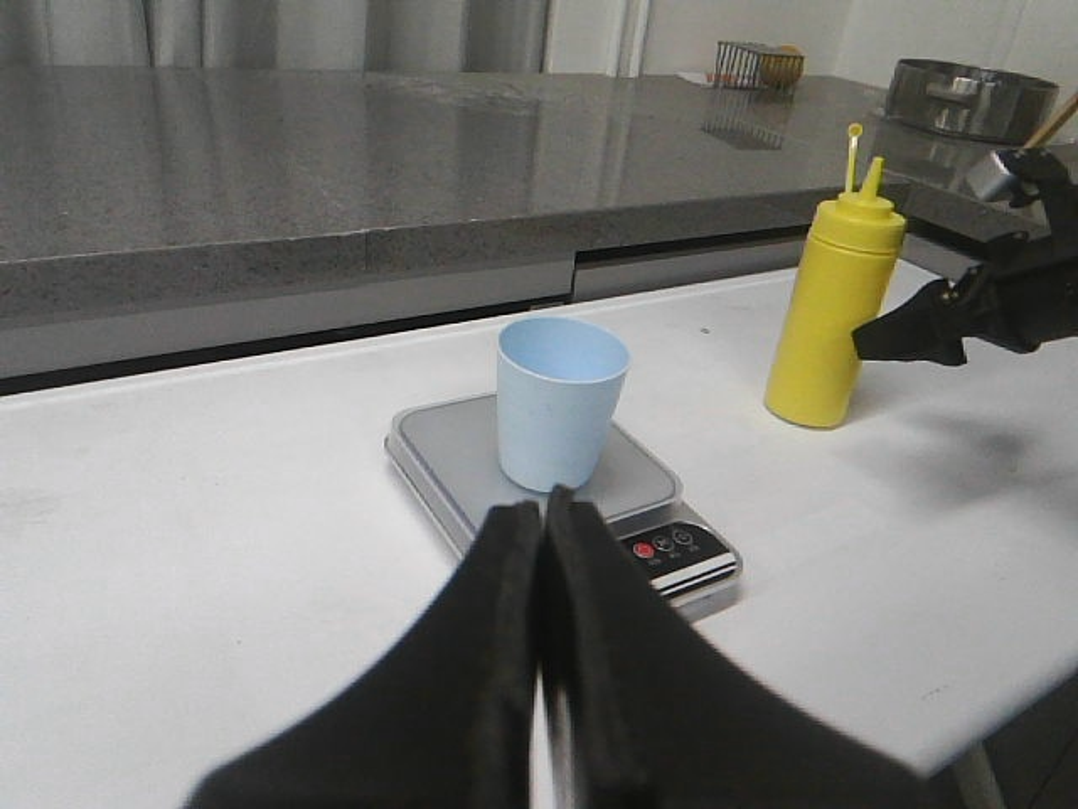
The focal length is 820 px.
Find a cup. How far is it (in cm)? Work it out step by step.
Pixel: (563, 366)
Edges: (497, 404), (615, 404)
Size in the image = 615 − 497 = 118 px
True size ≈ 6.4 cm
Distance = focal length × true size ÷ size in the image = 820 × 6.4 ÷ 118 = 44.5 cm
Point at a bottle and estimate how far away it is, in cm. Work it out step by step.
Pixel: (854, 235)
Edges: (795, 421), (881, 159)
Size in the image = √((881 − 795)² + (421 − 159)²) = 276 px
True size ≈ 19.9 cm
Distance = focal length × true size ÷ size in the image = 820 × 19.9 ÷ 276 = 59.1 cm
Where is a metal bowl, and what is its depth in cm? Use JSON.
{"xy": [971, 101], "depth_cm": 125.0}
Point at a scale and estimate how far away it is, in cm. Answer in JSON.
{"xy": [443, 445], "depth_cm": 50.1}
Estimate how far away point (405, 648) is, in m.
0.08
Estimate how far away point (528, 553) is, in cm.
10.8
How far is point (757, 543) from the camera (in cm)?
51.1
